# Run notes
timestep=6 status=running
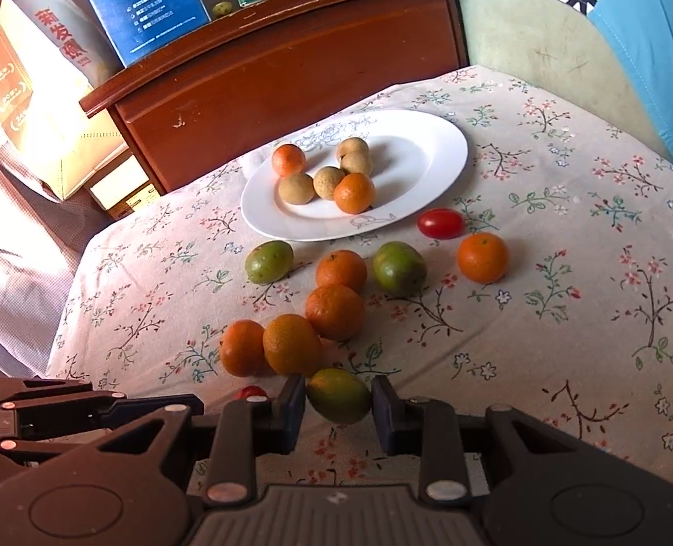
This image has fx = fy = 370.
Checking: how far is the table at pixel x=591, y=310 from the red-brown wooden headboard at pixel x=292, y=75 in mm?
395 millimeters
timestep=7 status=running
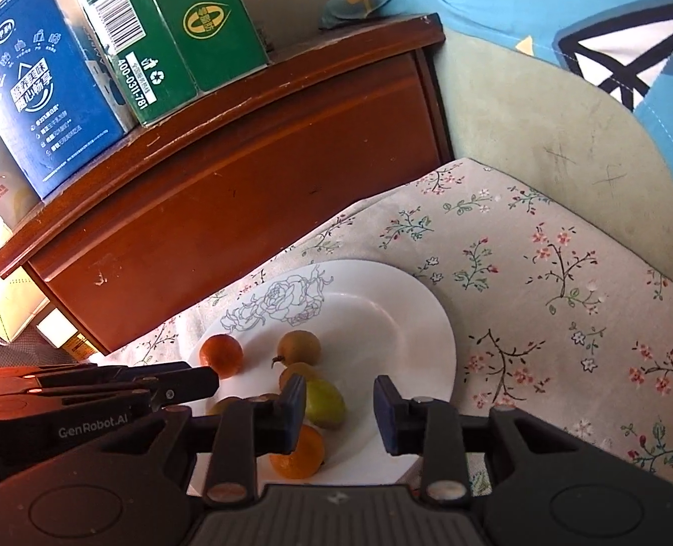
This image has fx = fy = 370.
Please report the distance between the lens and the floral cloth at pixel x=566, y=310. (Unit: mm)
198 millimeters
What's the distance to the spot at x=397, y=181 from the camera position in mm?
378 millimeters
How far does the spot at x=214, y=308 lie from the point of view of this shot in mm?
336 millimeters
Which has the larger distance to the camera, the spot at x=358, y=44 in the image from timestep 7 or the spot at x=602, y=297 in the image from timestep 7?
the spot at x=358, y=44 in the image from timestep 7
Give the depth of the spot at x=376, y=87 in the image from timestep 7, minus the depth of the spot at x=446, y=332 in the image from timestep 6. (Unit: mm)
121 millimeters
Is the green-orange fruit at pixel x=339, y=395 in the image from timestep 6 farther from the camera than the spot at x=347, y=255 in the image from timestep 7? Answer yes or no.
no
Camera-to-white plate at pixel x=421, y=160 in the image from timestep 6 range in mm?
300 millimeters
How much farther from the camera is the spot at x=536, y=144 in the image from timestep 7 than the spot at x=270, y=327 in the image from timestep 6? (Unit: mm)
66 millimeters
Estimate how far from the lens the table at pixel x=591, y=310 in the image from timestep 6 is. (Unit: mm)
166 millimeters
